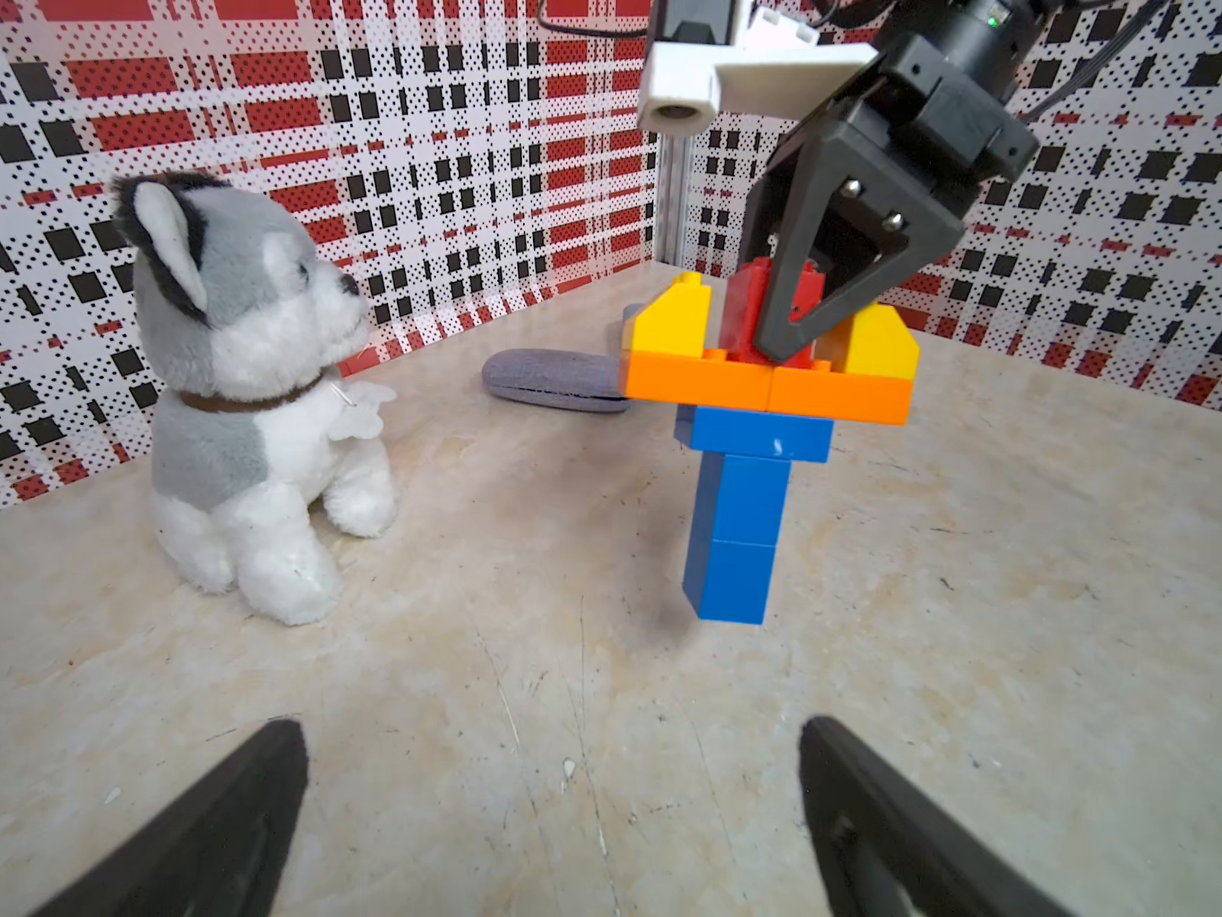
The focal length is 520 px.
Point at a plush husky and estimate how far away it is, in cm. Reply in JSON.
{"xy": [250, 316], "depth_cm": 25.8}
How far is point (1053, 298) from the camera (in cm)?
57.0
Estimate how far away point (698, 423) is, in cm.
22.9
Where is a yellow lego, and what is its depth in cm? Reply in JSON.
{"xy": [668, 326], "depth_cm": 22.2}
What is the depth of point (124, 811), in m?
0.243
